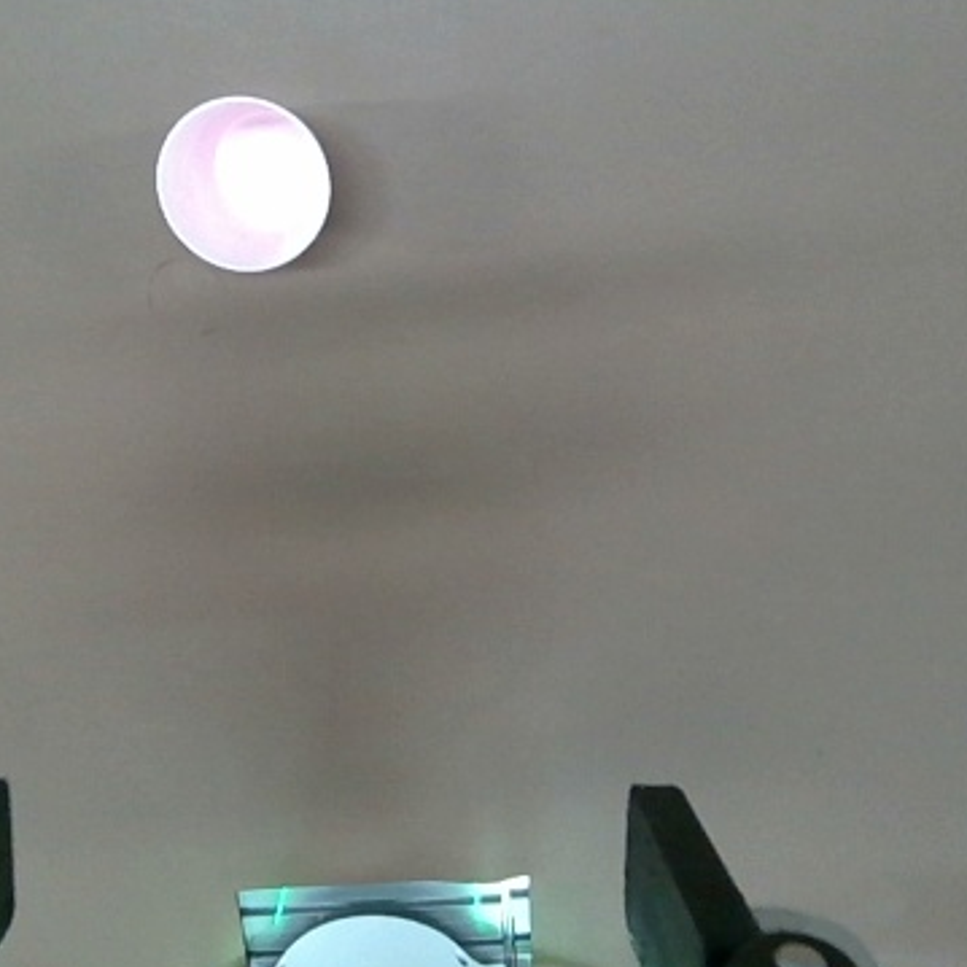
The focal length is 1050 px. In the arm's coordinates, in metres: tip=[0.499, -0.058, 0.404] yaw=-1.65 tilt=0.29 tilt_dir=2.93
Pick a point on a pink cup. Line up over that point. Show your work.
Pink cup: at (241, 171)
Going straight down, the gripper lands at: (399, 247)
Offset right in the picture ≈ -0.078 m
Offset up in the picture ≈ 0.042 m
Picture right, in the arm's axes = (cos(yaw), sin(yaw)) = (cos(-1.65), sin(-1.65)) = (-0.079, -0.997)
Picture up, in the arm's axes = (-sin(yaw), cos(yaw)) = (0.997, -0.079)
Move = offset right · picture right + offset up · picture up = -0.078 · (-0.079, -0.997) + 0.042 · (0.997, -0.079) = (0.048, 0.074) m
New position = tip + move = (0.499, -0.058) + (0.048, 0.074) = (0.547, 0.016) m
Distance to move = √(0.048² + 0.074²) = 0.088 m
Lined up before moving (within 0.02 m)? 0.088 ≥ 0.02, so no
